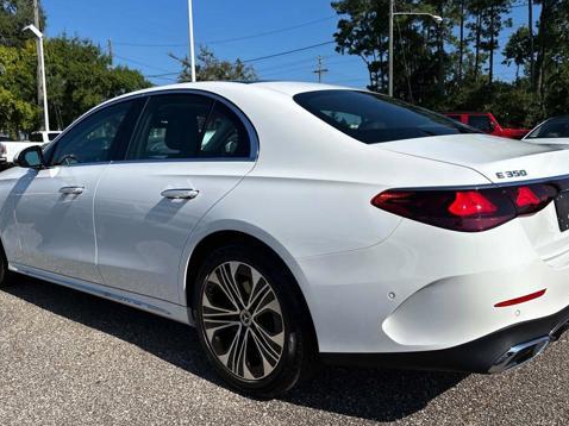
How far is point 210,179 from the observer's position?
115 inches

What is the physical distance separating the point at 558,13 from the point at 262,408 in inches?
1578

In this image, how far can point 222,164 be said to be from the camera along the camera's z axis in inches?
115

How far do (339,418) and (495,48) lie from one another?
4628cm

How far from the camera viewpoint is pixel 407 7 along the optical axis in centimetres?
4344

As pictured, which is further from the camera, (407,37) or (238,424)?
(407,37)

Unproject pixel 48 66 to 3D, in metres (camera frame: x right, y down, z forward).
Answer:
(-14.65, -9.12, 35.52)

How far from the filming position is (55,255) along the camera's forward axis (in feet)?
13.1

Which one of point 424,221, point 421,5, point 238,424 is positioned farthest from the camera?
point 421,5

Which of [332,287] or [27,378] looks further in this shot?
[27,378]

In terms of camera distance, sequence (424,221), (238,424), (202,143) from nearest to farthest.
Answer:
(424,221) → (238,424) → (202,143)

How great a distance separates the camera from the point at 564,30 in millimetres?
37229

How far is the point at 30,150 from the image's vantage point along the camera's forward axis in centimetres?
422

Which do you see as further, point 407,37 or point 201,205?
point 407,37

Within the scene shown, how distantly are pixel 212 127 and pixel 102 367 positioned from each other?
151cm

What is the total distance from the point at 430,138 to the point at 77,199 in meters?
2.28

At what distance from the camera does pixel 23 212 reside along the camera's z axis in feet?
14.1

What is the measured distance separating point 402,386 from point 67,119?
40417 mm

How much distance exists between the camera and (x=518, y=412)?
2672 millimetres

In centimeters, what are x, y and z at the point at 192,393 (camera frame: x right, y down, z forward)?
(-47, 92, 295)

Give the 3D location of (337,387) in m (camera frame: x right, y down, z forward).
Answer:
(0.27, 0.90, 2.99)

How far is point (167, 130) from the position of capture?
134 inches

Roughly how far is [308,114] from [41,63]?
96.4ft
